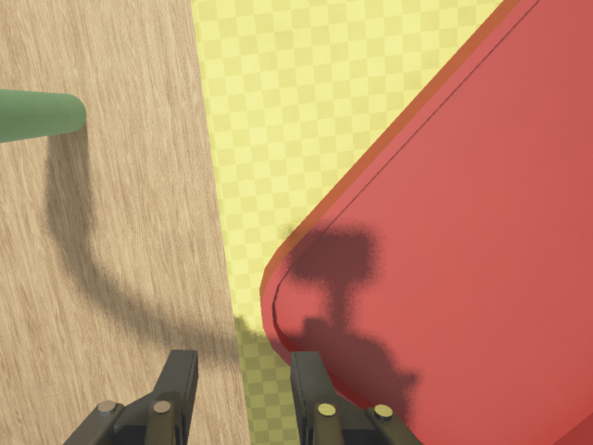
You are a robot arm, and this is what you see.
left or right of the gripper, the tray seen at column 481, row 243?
right
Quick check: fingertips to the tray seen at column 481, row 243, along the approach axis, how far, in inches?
3.5 in
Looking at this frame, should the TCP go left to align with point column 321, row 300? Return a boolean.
false
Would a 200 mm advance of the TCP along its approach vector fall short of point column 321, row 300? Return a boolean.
false
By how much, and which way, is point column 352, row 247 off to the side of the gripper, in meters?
0.057 m to the right
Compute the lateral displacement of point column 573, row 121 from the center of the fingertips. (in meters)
0.161 m to the right
